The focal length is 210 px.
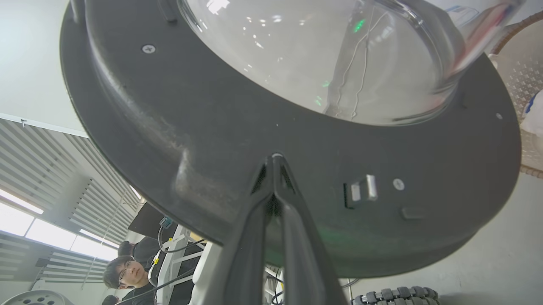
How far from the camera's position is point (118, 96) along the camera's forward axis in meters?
0.139

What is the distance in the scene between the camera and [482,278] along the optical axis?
1.359 ft

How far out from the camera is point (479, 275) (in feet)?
1.379

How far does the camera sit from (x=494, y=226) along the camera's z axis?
0.414 meters

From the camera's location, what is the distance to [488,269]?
0.407 metres

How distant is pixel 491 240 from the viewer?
41.2 centimetres

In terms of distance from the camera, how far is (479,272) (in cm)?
42.3

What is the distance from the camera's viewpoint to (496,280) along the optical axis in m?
0.390
